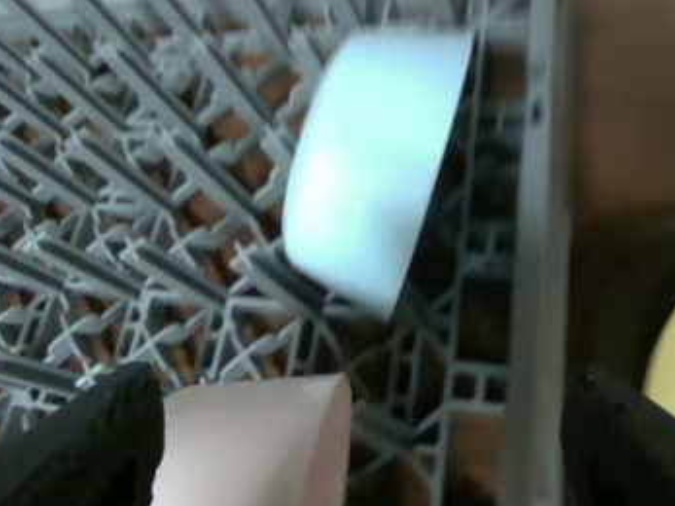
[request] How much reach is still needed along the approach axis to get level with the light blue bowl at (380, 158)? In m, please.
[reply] 0.120
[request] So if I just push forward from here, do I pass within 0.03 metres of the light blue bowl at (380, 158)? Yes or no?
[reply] yes
